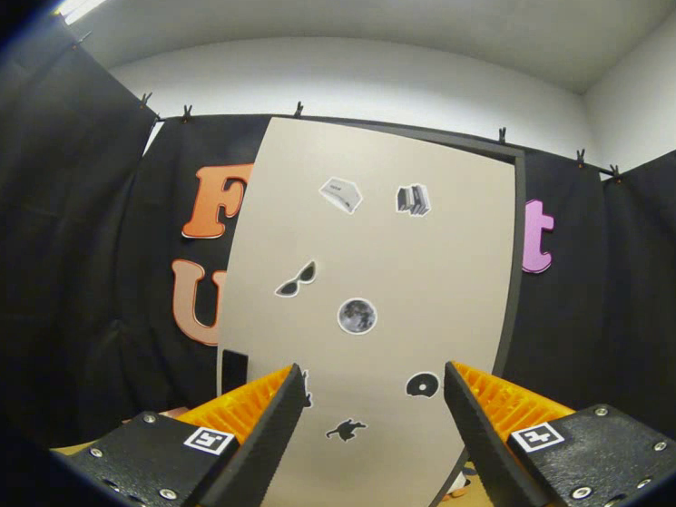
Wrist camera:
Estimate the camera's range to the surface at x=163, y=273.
98.4 cm from the camera.
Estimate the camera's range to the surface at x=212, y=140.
112.5 cm from the camera.
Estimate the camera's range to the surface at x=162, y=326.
93.3 cm from the camera.
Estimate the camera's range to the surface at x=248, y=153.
106.4 cm from the camera.
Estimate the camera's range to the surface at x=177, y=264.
98.1 cm from the camera.
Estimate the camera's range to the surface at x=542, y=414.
7.4 cm from the camera.
